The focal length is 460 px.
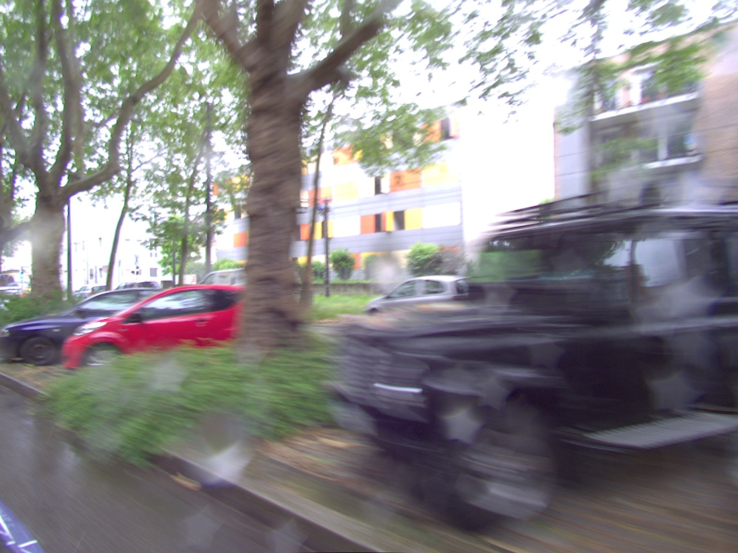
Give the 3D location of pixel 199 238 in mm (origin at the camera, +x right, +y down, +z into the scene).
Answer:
(-8692, -1886, 23167)

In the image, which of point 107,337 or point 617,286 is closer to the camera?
point 617,286

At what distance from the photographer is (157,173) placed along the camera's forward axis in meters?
30.9

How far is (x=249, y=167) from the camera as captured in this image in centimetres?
558

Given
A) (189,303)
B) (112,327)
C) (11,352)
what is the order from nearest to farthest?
1. (112,327)
2. (189,303)
3. (11,352)

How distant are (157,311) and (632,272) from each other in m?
6.86

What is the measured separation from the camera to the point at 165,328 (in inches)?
292

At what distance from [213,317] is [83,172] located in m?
7.73

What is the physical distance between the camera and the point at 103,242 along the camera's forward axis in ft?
188

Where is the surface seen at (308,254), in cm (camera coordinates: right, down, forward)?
(-529, -187, 3917)

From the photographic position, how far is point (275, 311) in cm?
549

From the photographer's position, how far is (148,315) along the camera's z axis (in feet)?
24.1

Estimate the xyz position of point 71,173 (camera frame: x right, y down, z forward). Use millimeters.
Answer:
(-8577, -2889, 12931)

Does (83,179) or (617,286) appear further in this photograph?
(83,179)

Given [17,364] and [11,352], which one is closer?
[17,364]

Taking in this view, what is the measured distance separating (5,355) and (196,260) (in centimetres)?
3698

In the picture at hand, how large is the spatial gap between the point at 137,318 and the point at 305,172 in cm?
381

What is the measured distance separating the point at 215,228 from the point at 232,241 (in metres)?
22.2

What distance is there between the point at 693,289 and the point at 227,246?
1854 inches

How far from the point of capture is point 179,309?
7541 millimetres

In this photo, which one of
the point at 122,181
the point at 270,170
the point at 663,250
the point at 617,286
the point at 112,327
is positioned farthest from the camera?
the point at 122,181

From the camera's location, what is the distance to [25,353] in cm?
859

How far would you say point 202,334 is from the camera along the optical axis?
7627mm
